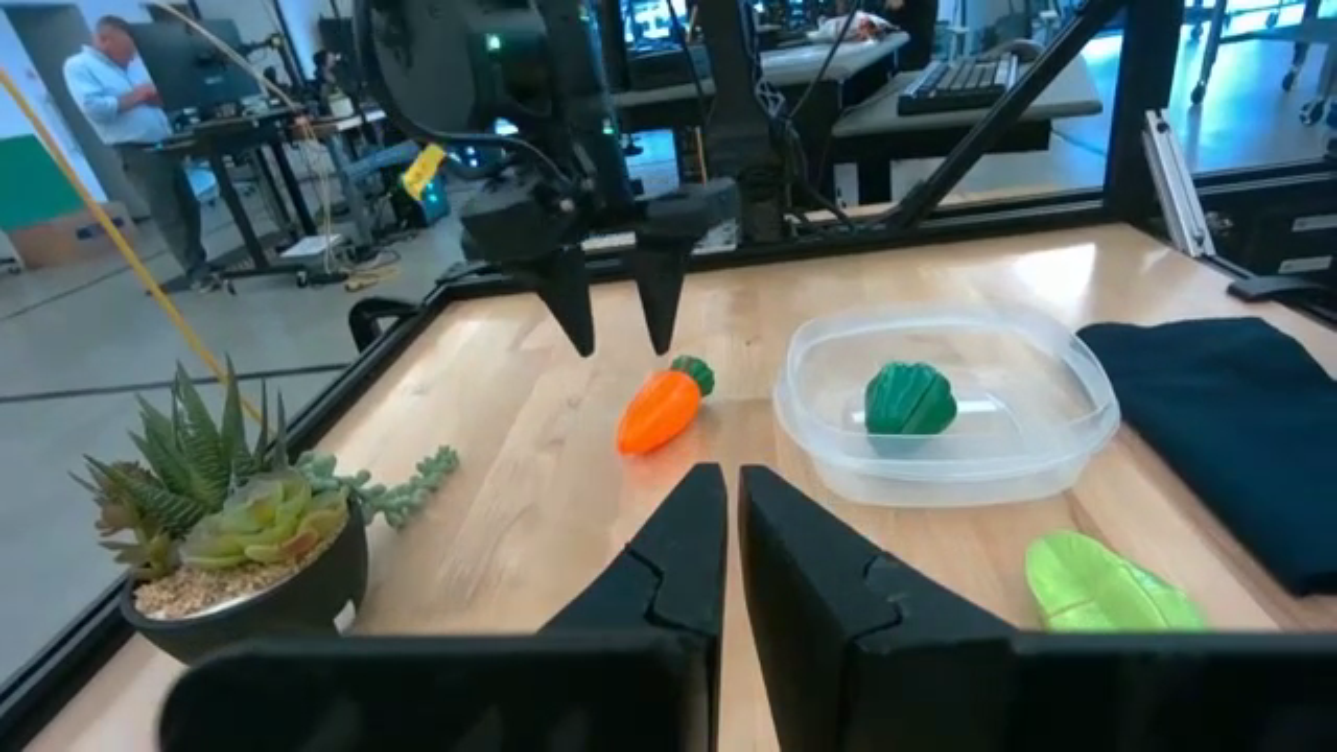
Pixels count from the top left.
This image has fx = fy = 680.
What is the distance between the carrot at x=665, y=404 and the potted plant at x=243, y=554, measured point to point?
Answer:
That's roughly 24 centimetres.
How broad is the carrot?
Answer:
Something like 4 centimetres.
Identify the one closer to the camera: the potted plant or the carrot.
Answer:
the potted plant
